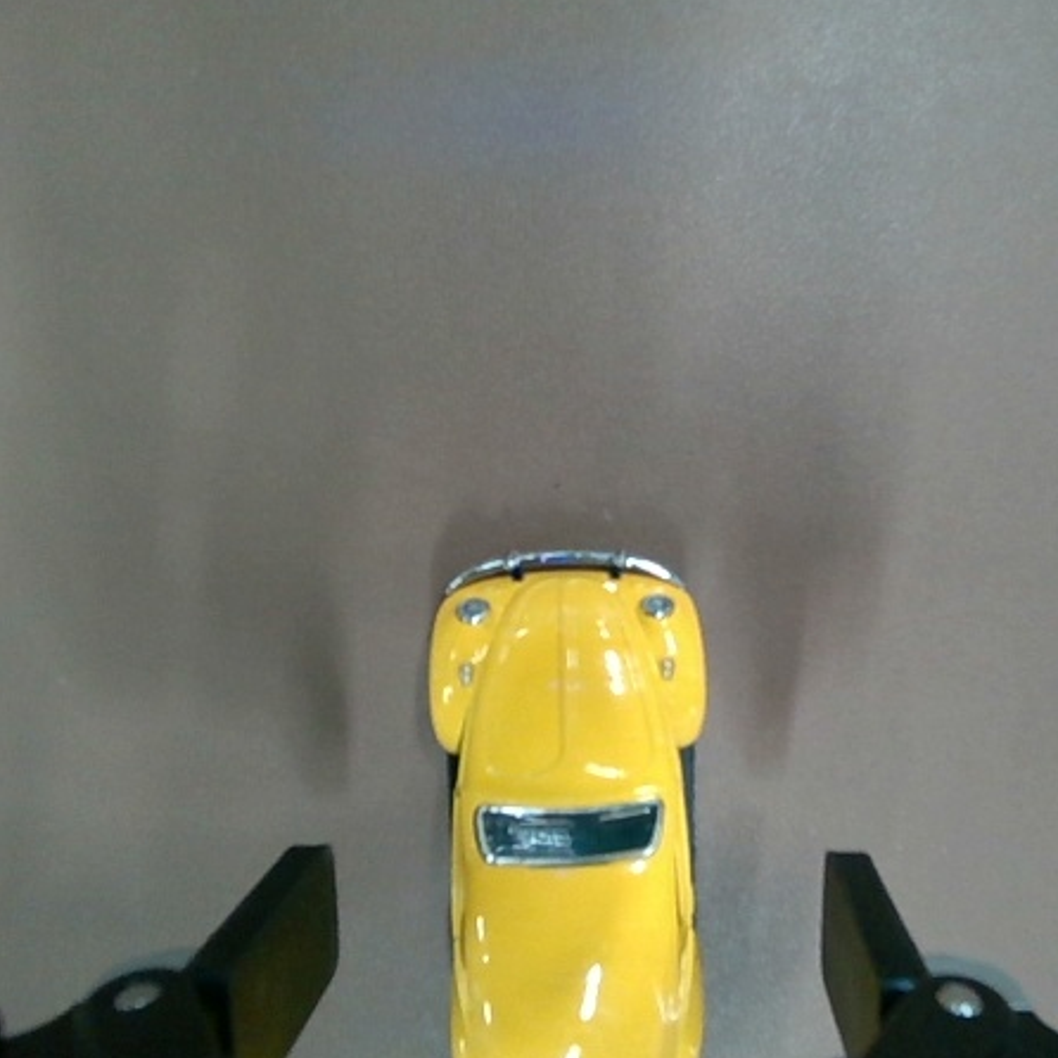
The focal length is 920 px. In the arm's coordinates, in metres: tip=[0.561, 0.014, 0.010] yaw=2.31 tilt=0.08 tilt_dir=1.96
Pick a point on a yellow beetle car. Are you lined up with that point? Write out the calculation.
Yellow beetle car: at (565, 672)
Going straight down, the gripper lands at: (588, 878)
Error right in the picture ≈ -0.003 m
Error up in the picture ≈ 0.042 m
Picture right, in the arm's axes = (cos(yaw), sin(yaw)) = (cos(2.31), sin(2.31)) = (-0.674, 0.739)
Picture up, in the arm's axes = (-sin(yaw), cos(yaw)) = (-0.739, -0.674)
Move = error right * picture right + error up * picture up = -0.003 * (-0.674, 0.739) + 0.042 * (-0.739, -0.674) = (-0.029, -0.031) m
Target = tip + move = (0.561, 0.014) + (-0.029, -0.031) = (0.532, -0.017) m
Length of the move = sqrt((-0.029)^2 + (-0.031)^2) = 0.042 m
Lined up (within 0.02 m)? 0.042 >= 0.02, so no
